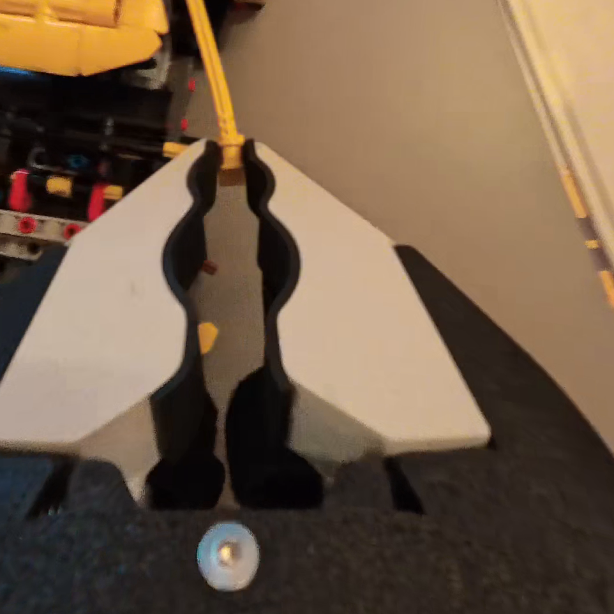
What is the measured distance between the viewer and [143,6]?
0.412ft

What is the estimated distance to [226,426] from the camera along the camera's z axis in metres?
0.21

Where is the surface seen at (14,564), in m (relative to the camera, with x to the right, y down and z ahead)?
(-0.028, 0.024, 0.052)

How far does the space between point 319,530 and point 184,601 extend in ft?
0.05

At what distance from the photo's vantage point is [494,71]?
0.21 meters

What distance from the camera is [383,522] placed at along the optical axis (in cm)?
5.9

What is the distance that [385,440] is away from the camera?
70 millimetres

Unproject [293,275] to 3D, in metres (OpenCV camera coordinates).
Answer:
(-0.003, -0.006, 0.091)

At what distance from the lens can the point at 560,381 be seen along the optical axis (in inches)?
8.85

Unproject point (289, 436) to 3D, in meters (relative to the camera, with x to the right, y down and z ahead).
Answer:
(-0.004, 0.017, 0.080)

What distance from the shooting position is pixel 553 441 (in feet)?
0.24

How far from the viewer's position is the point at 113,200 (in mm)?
162

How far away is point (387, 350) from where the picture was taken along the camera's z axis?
0.08m
